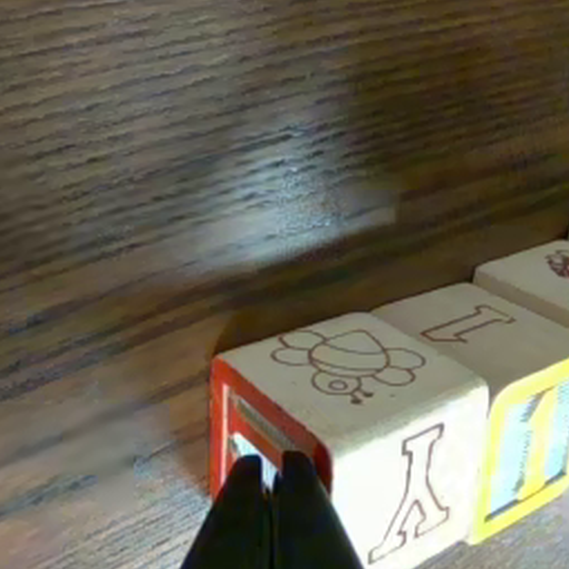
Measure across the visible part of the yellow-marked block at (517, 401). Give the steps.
True size ~ 4.1 cm
Endpoints: (468, 283), (557, 496)
Size in pixels = sqrt((557 - 468)**2 + (496 - 283)**2) = 231 px
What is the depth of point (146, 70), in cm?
9.4
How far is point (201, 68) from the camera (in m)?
0.098
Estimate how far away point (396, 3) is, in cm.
11.4
